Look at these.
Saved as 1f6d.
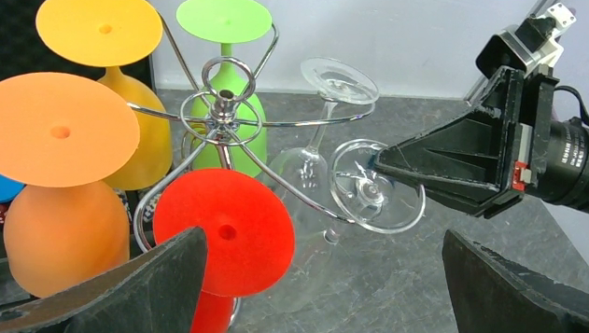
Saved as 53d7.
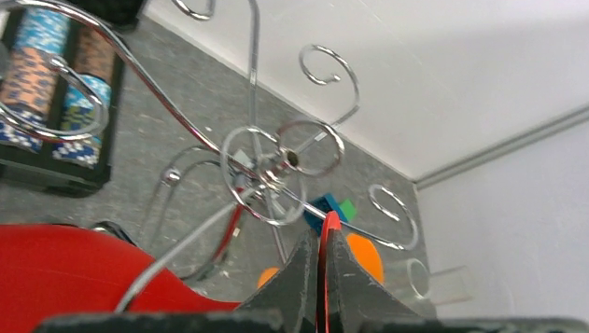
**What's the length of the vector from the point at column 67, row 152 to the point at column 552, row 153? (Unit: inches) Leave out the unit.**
37.1

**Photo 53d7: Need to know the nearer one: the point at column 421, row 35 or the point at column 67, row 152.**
point at column 67, row 152

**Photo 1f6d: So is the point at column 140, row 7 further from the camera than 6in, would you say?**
Yep

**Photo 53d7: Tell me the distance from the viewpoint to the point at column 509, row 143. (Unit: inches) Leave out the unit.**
37.5

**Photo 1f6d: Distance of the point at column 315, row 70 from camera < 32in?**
Yep

